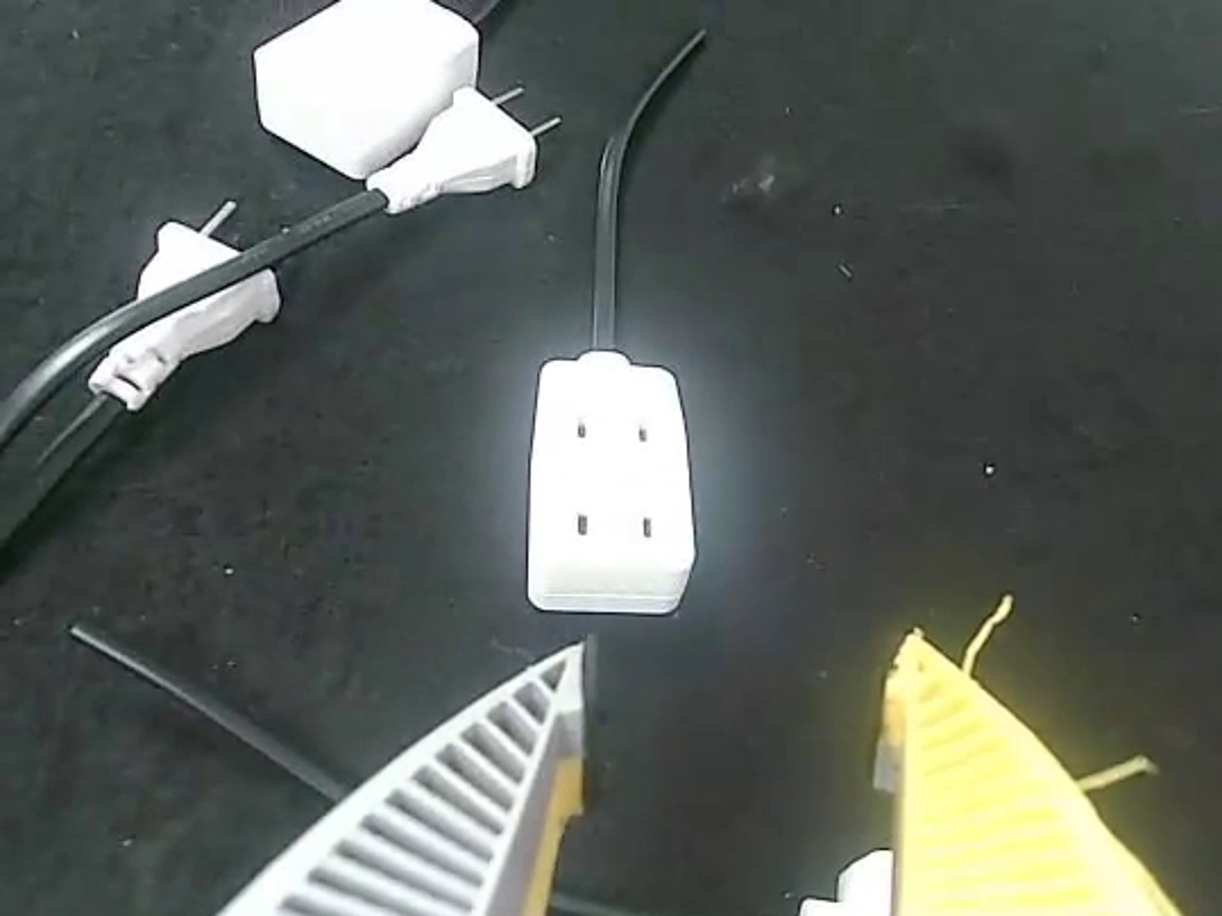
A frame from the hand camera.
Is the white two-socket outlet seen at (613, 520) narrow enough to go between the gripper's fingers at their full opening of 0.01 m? No.
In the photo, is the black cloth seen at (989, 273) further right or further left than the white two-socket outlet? Right.
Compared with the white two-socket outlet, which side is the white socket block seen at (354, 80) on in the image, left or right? Left.
